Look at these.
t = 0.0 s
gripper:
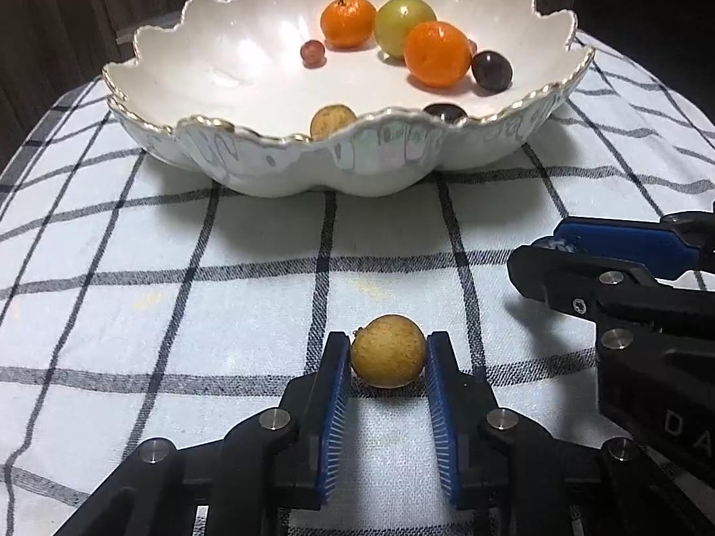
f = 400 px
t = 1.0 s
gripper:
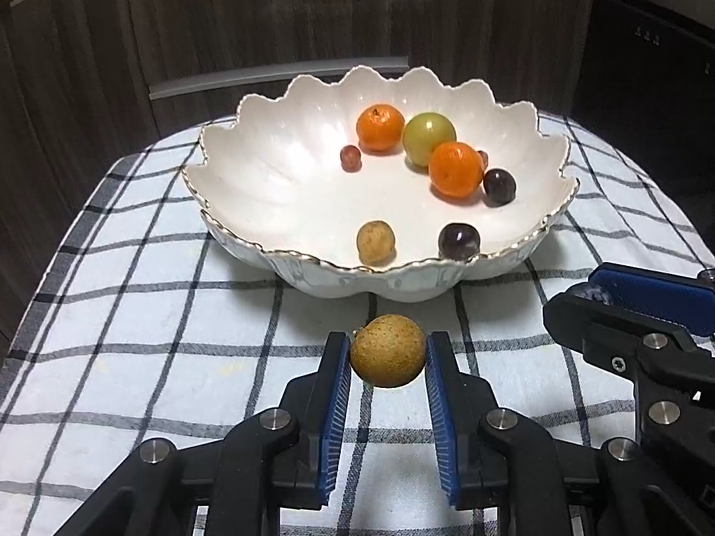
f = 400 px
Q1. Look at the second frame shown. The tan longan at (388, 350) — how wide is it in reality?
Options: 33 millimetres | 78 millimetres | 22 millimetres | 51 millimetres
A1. 22 millimetres

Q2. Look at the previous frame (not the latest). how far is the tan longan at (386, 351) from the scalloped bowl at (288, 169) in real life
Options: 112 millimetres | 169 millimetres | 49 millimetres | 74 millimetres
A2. 74 millimetres

